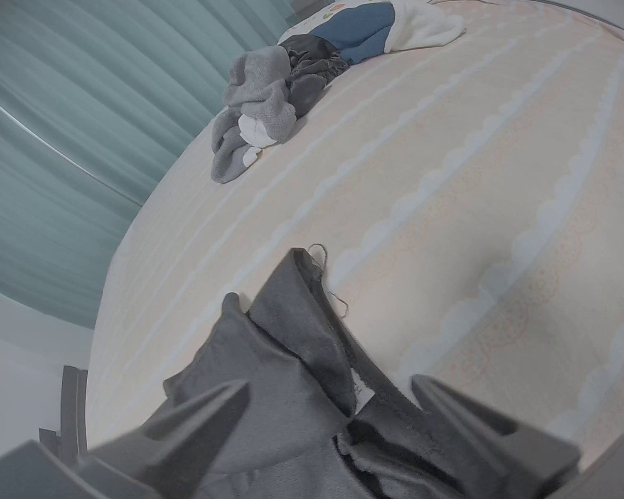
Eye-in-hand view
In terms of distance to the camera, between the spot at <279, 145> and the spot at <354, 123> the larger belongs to the spot at <279, 145>.
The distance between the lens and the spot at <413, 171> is 15 centimeters.
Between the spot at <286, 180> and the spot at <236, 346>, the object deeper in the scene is the spot at <286, 180>.
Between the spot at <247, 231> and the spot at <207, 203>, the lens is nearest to the spot at <247, 231>.
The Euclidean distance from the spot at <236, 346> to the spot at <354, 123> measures 25 centimeters.
